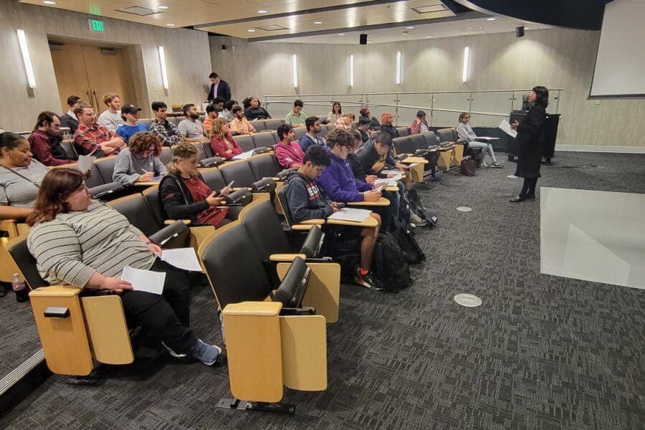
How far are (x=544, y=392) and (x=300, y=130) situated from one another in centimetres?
597

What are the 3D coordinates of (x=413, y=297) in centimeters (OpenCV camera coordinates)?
(67, 60, 276)

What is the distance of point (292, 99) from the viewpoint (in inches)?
476

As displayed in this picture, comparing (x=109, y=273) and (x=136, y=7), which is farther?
(x=136, y=7)

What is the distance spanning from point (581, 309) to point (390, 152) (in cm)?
291

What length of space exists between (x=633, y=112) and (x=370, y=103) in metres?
6.59

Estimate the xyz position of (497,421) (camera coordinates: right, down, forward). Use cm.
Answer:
(78, 92, 169)

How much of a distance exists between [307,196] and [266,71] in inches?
405

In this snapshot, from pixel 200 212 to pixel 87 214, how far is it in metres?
0.83

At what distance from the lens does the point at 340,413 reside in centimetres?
173

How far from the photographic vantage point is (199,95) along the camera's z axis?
1023cm

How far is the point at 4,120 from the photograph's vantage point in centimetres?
630

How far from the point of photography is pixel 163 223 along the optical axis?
2.71 m

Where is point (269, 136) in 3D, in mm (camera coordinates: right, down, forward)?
(-856, -1275, 6133)

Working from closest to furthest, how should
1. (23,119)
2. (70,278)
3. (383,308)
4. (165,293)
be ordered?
(70,278) < (165,293) < (383,308) < (23,119)

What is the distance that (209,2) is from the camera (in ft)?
20.7

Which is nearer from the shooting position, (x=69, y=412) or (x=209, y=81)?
(x=69, y=412)

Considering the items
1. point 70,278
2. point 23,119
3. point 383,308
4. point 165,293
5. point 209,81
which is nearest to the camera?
point 70,278

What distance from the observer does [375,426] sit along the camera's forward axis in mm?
1657

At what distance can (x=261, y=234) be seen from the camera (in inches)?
84.5

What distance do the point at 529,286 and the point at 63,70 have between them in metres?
9.16

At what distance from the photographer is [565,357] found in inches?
82.7

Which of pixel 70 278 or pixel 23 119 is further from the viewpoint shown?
pixel 23 119
